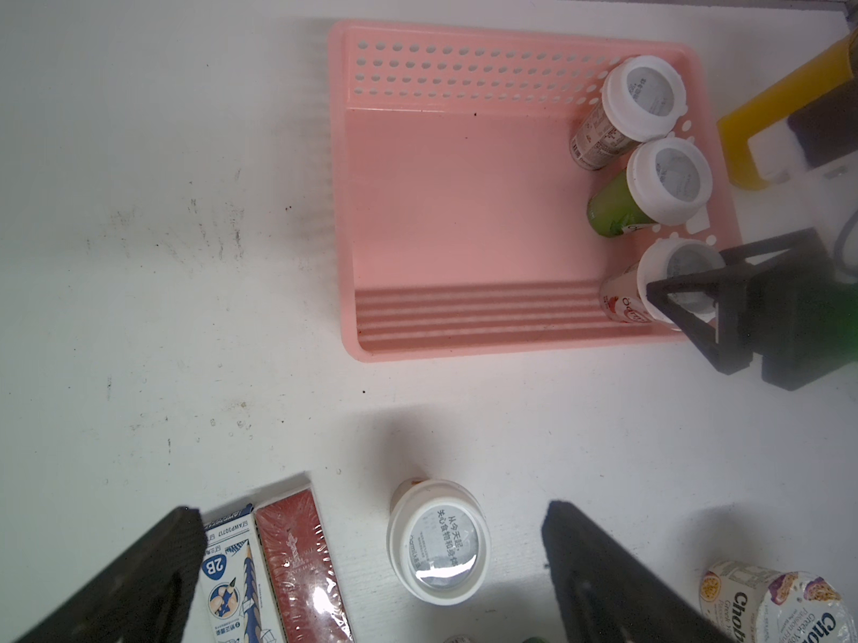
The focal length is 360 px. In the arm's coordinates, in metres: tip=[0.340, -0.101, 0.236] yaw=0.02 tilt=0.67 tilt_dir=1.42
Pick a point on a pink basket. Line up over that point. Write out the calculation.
Pink basket: at (476, 262)
Going straight down, the gripper lands at: (341, 430)
Gap right in the picture ≈ 0.129 m
Gap up in the picture ≈ 0.148 m
Picture right, in the arm's axes = (cos(yaw), sin(yaw)) = (cos(0.02), sin(0.02)) = (1.000, 0.020)
Picture up, in the arm's axes = (-sin(yaw), cos(yaw)) = (-0.020, 1.000)
Move = gap right × picture right + gap up × picture up = 0.129 × (1.000, 0.020) + 0.148 × (-0.020, 1.000) = (0.126, 0.151) m
New position = tip + move = (0.340, -0.101) + (0.126, 0.151) = (0.466, 0.050) m
Length of the move = √(0.126² + 0.151²) = 0.197 m
Lined up before moving (within 0.02 m)? 0.197 ≥ 0.02, so no
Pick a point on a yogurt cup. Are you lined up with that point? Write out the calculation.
Yogurt cup: at (766, 606)
Going straight down, the gripper lands at: (341, 430)
Gap right in the picture ≈ 0.332 m
Gap up in the picture ≈ -0.125 m
Picture right, in the arm's axes = (cos(yaw), sin(yaw)) = (cos(0.02), sin(0.02)) = (1.000, 0.020)
Picture up, in the arm's axes = (-sin(yaw), cos(yaw)) = (-0.020, 1.000)
Move = gap right × picture right + gap up × picture up = 0.332 × (1.000, 0.020) + (-0.125) × (-0.020, 1.000) = (0.335, -0.118) m
New position = tip + move = (0.340, -0.101) + (0.335, -0.118) = (0.675, -0.219) m
Length of the move = √(0.335² + (-0.118)²) = 0.355 m
Lined up (within 0.02 m)? 0.355 ≥ 0.02, so no
